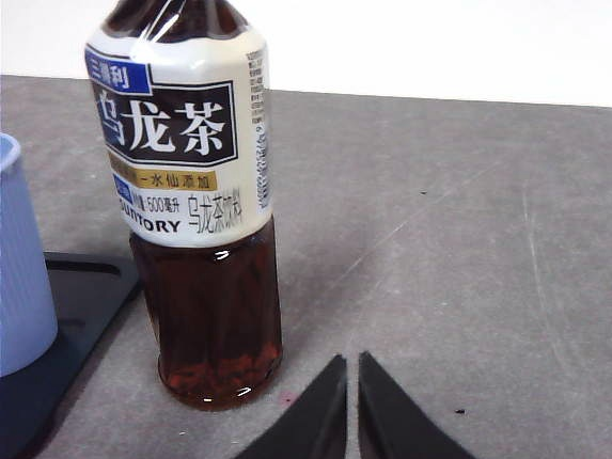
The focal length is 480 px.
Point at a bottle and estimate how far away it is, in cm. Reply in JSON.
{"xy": [178, 69], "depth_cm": 15.1}
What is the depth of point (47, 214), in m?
0.38
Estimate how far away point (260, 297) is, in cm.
22.0
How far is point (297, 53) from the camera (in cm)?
64.3
